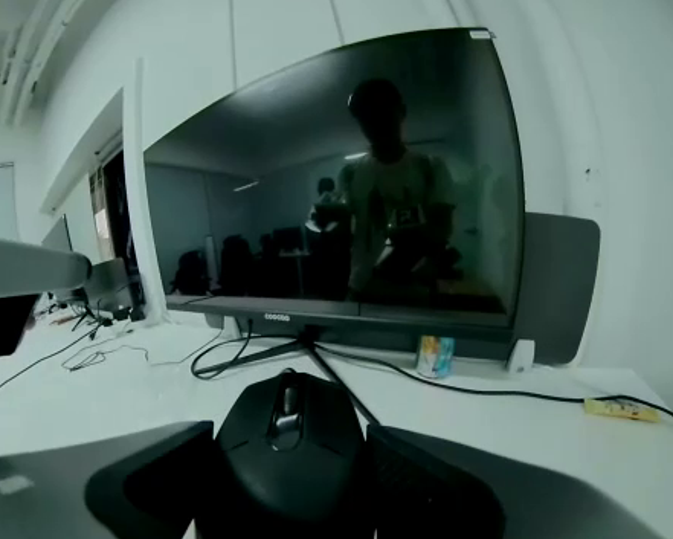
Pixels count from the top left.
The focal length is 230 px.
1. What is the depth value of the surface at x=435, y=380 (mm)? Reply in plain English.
From the look of it, the surface at x=435, y=380 is 324 mm from the camera.
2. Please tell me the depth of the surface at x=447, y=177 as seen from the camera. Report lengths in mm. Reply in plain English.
The surface at x=447, y=177 sits 239 mm from the camera.
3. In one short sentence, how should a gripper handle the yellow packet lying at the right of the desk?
Pinch it gently and lift it clear of the black cable lying across it.
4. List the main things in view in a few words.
Monitor, computer mouse, cables, small printed can, yellow packet, white desk.
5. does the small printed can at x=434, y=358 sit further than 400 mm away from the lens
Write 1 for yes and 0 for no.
0
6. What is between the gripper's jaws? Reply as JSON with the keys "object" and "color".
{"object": "computer mouse", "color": "black"}
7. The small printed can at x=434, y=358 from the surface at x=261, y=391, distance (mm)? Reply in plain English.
The vector from the small printed can at x=434, y=358 to the surface at x=261, y=391 has a length of 300 mm.
